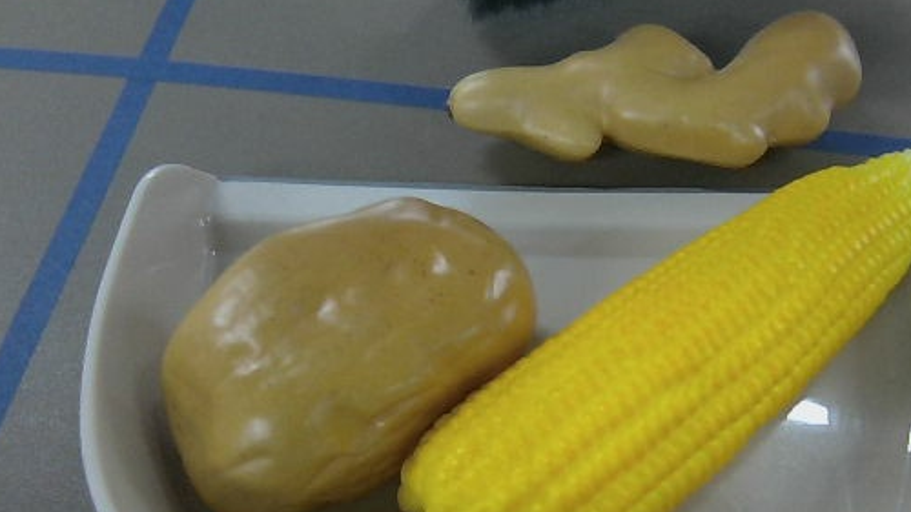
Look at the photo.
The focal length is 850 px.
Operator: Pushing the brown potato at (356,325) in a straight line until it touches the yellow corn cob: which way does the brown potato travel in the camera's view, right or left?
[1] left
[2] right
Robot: 2
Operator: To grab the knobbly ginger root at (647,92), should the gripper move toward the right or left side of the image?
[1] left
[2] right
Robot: 2
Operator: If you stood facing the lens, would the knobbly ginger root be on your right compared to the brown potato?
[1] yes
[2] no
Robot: 2
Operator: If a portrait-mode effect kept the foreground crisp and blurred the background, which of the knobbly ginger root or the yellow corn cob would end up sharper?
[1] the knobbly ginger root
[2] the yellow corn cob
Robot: 2
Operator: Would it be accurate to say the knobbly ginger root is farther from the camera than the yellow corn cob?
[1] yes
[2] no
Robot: 1
